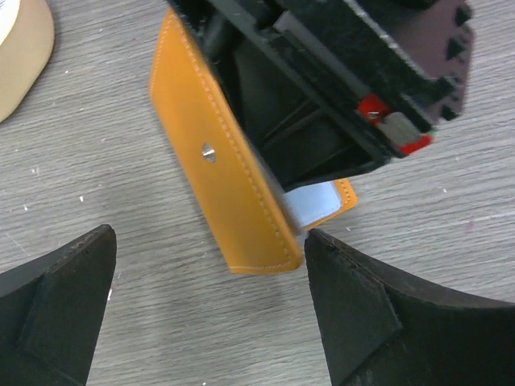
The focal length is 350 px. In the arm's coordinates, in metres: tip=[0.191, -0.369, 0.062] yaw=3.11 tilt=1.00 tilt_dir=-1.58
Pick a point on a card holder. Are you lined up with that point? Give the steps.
Card holder: pixel (254, 232)
Where the gripper would land if lowered straight down: (212, 237)
Error right in the picture ≈ 0.018 m
Error up in the picture ≈ 0.001 m
Picture right, in the arm's axes = (cos(yaw), sin(yaw)) = (cos(3.11), sin(3.11)) = (-1.000, 0.032)
Picture up, in the arm's axes = (-sin(yaw), cos(yaw)) = (-0.032, -1.000)
Move = error right · picture right + error up · picture up = 0.018 · (-1.000, 0.032) + 0.001 · (-0.032, -1.000) = (-0.018, 0.000) m
New position = tip + move = (0.191, -0.369) + (-0.018, 0.000) = (0.173, -0.369) m
Length of the move = √((-0.018)² + 0.000²) = 0.018 m
Lined up (within 0.02 m)? 0.018 < 0.02, so yes
